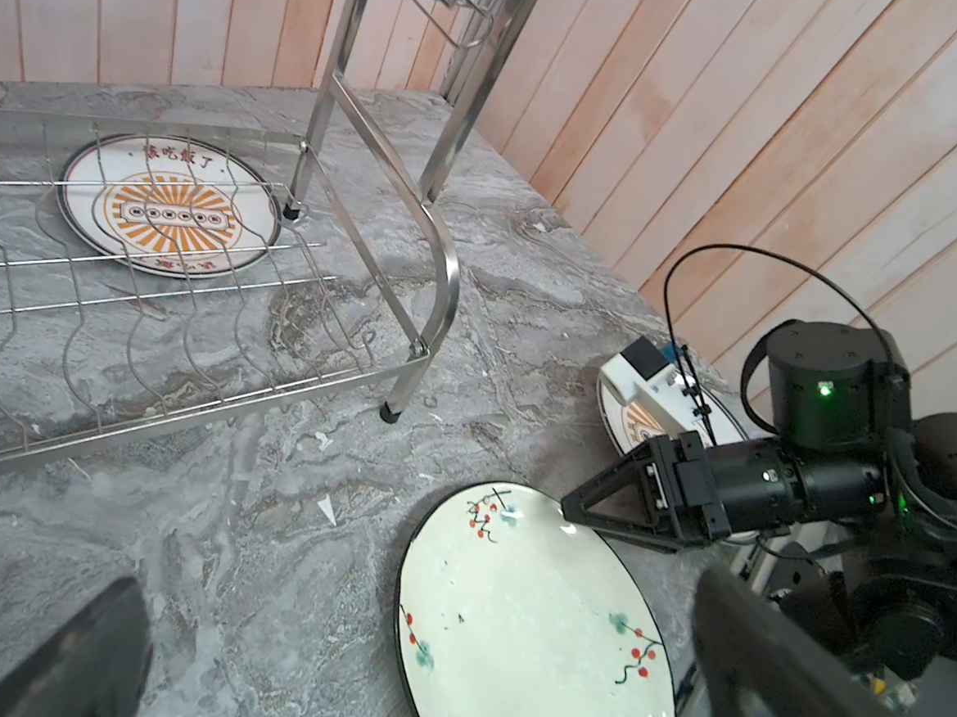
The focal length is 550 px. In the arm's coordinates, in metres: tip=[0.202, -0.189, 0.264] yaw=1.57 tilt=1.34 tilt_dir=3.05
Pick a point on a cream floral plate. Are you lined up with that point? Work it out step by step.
Cream floral plate: at (535, 665)
Where the gripper would land if lowered straight down: below the image
Gap right in the image ≈ 0.186 m
Gap up in the image ≈ 0.080 m
Image right, in the arm's axes = (cos(yaw), sin(yaw)) = (cos(1.57), sin(1.57)) = (0.001, 1.000)
Image up, in the arm's axes = (-sin(yaw), cos(yaw)) = (-1.000, 0.001)
Move = gap right × image right + gap up × image up = 0.186 × (0.001, 1.000) + 0.080 × (-1.000, 0.001) = (-0.080, 0.186) m
Target = tip + move = (0.202, -0.189) + (-0.080, 0.186) = (0.122, -0.003) m
Distance to move = √((-0.080)² + 0.186²) = 0.202 m
Lined up (within 0.02 m)? 0.202 ≥ 0.02, so no
